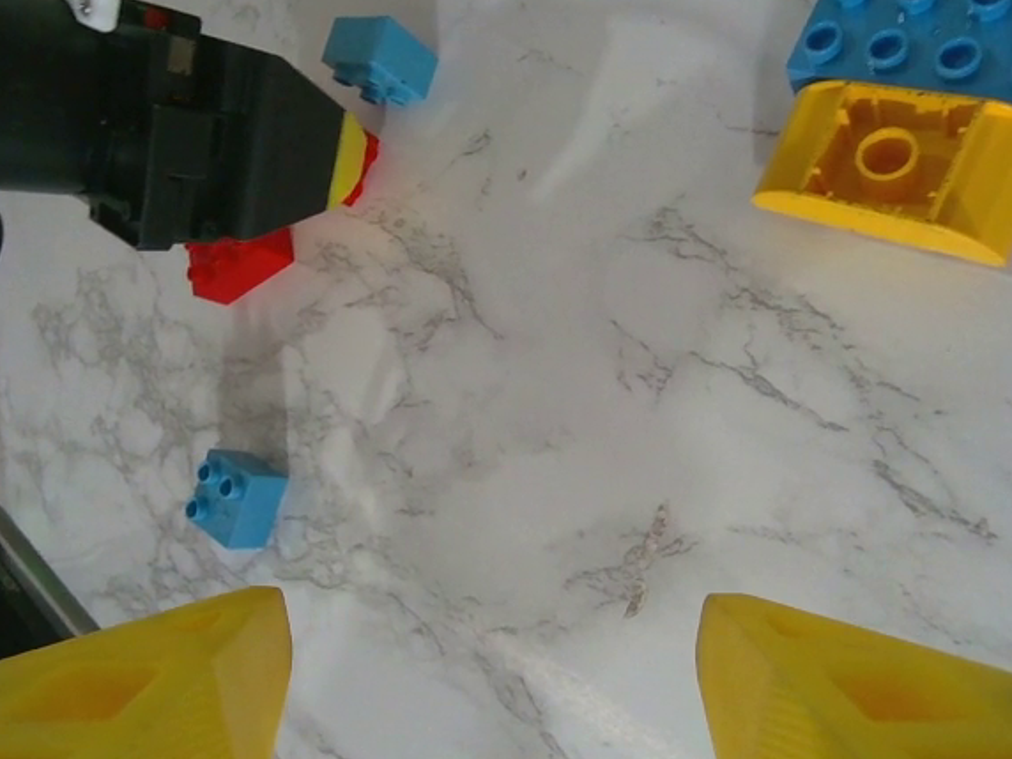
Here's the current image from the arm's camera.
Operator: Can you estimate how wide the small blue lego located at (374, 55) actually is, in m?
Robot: Approximately 0.028 m.
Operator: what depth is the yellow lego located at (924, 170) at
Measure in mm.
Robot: Estimated at 165 mm.
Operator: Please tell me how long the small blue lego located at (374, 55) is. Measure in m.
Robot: It's 0.044 m long.
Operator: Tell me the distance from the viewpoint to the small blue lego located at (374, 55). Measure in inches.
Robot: 10.3 in.
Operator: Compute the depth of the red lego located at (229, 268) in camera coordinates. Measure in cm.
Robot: Close to 30.7 cm.
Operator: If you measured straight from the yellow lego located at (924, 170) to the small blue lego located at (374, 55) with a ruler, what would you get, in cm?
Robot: Around 19.0 cm, point to point.
